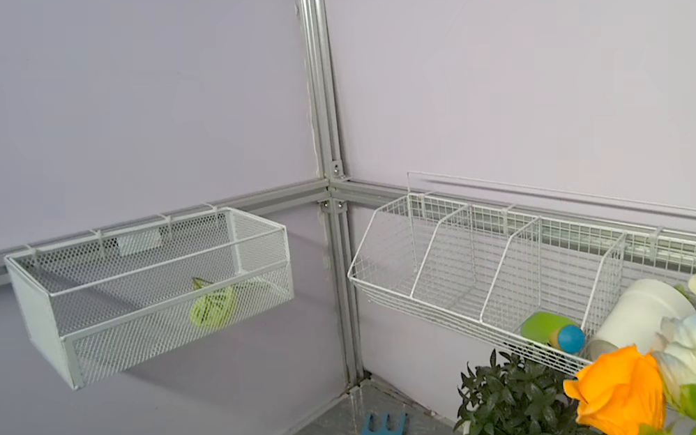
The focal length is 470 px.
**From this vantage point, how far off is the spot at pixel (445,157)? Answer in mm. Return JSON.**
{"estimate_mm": 704}

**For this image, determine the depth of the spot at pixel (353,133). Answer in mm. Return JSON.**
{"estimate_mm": 853}

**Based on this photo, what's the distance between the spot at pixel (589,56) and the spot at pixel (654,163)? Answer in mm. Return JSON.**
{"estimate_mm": 136}

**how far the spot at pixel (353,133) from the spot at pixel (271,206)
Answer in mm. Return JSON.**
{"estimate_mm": 183}

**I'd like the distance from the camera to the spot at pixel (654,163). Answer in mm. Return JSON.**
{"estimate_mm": 473}

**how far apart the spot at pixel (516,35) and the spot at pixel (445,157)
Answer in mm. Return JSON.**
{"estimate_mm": 189}

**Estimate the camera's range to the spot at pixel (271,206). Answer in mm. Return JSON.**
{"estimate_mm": 822}

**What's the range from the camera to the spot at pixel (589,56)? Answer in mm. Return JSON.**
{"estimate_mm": 513}

